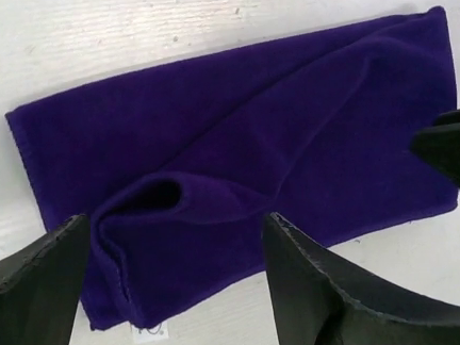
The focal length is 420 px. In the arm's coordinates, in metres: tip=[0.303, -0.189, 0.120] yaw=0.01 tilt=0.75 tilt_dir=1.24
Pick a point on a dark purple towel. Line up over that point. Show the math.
Dark purple towel: at (179, 152)
Spot straight below the gripper: (131, 169)
Offset right in the image ~ 0.029 m
Offset up in the image ~ 0.009 m
Image right, in the arm's axes = (cos(yaw), sin(yaw)) = (cos(0.01), sin(0.01)) = (1.000, 0.010)
Image up, in the arm's axes = (-sin(yaw), cos(yaw)) = (-0.010, 1.000)
Move = offset right * image right + offset up * image up = 0.029 * (1.000, 0.010) + 0.009 * (-0.010, 1.000) = (0.029, 0.009) m
Target = tip + move = (0.303, -0.189) + (0.029, 0.009) = (0.332, -0.180) m
Length of the move = sqrt(0.029**2 + 0.009**2) = 0.030 m
Lined up before moving (within 0.02 m)? 0.030 >= 0.02, so no
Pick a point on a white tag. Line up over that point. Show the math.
White tag: at (158, 333)
Spot straight below the gripper: (131, 169)
Offset right in the image ~ 0.017 m
Offset up in the image ~ -0.113 m
Image right, in the arm's axes = (cos(yaw), sin(yaw)) = (cos(0.01), sin(0.01)) = (1.000, 0.010)
Image up, in the arm's axes = (-sin(yaw), cos(yaw)) = (-0.010, 1.000)
Move = offset right * image right + offset up * image up = 0.017 * (1.000, 0.010) + (-0.113) * (-0.010, 1.000) = (0.018, -0.113) m
Target = tip + move = (0.303, -0.189) + (0.018, -0.113) = (0.321, -0.302) m
Length of the move = sqrt(0.018**2 + (-0.113)**2) = 0.114 m
Lined up before moving (within 0.02 m)? 0.114 >= 0.02, so no
